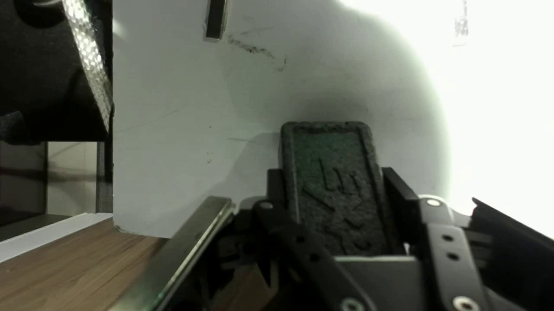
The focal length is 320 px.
(1) Camera-to-white tabletop seen at x=182, y=108 range, in centimetres? Just the number.
Solution: 21.8
(2) Camera-to-eraser seen at x=331, y=160 range, in centimetres? Just the number.
Solution: 15.5
(3) Camera-to-spot at x=404, y=124 range, in centimetres? Just the number.
Solution: 20.0
(4) Camera-to-spot at x=399, y=141 range, in centimetres? Just the number.
Solution: 20.1
